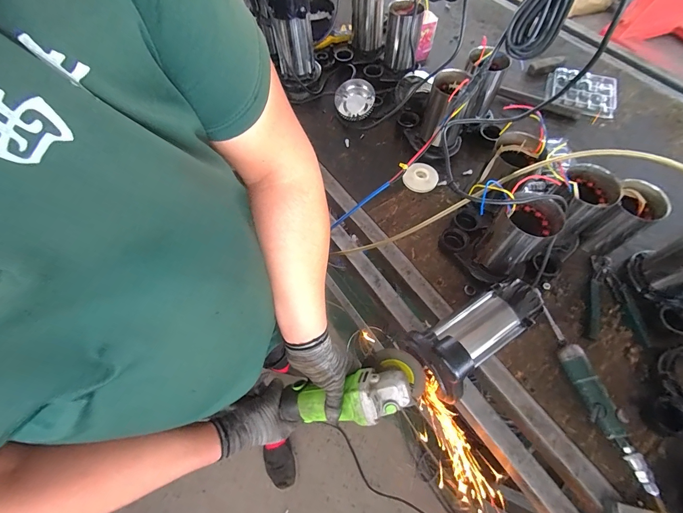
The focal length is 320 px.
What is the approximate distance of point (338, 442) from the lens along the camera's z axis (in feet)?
3.960

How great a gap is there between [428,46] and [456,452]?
103.3 centimetres

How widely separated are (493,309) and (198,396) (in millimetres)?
451

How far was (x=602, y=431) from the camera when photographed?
499mm

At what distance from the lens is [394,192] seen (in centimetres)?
74.1

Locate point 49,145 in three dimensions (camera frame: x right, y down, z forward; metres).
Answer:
(-0.137, -0.052, 0.149)

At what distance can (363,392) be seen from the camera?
46.9 cm

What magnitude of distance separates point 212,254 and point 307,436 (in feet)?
3.825

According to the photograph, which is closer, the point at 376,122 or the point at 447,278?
the point at 447,278

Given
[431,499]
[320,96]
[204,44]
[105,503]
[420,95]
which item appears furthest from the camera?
[431,499]

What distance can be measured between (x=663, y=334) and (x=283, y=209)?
0.712 meters

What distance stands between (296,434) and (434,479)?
0.525 m

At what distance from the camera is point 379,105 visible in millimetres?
851

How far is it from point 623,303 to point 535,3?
54.2 cm

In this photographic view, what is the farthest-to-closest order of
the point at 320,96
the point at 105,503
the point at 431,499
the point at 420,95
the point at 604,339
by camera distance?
the point at 431,499 > the point at 320,96 > the point at 420,95 > the point at 604,339 > the point at 105,503

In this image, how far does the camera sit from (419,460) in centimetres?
116.1

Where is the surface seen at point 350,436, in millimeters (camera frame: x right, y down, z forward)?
(33, 691, 1220)

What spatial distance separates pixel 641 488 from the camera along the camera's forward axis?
1.511 ft

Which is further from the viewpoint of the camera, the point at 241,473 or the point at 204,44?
the point at 241,473

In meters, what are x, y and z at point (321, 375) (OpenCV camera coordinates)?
(-0.028, 0.171, 0.456)

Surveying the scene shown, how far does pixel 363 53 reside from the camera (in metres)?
0.926

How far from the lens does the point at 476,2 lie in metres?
1.067
